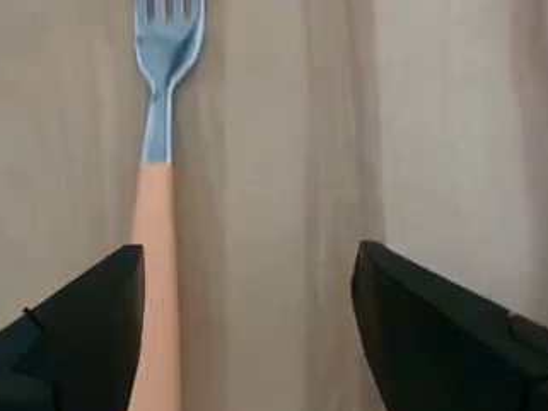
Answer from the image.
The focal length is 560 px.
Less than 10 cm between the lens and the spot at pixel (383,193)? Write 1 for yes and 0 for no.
0
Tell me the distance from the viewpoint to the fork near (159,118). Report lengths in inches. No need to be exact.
Looks like 7 in.
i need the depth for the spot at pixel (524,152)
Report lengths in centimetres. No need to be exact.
Its depth is about 16 cm.
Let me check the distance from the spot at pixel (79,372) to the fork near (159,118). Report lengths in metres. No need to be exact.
Estimated: 0.12 m.
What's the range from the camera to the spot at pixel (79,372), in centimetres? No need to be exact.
Depth: 6 cm.
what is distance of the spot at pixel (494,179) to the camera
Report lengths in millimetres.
160 mm, roughly.
